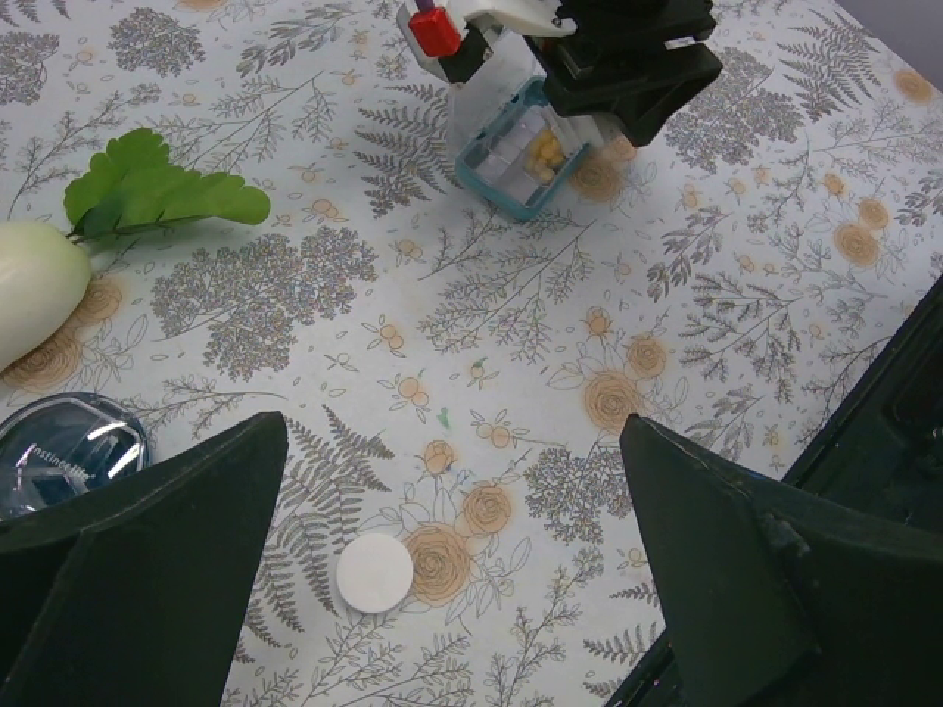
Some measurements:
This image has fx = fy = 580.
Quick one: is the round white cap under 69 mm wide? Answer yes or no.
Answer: yes
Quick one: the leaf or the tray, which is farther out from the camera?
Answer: The tray is the farther one.
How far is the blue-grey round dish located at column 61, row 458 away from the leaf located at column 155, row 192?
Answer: Somewhere around 147 mm.
